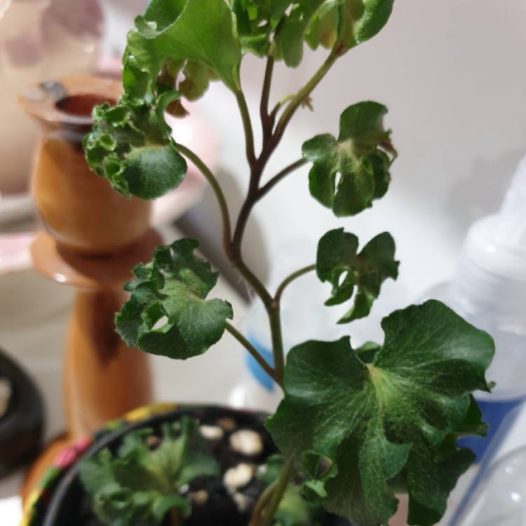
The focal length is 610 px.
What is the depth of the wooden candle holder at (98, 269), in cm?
32.0
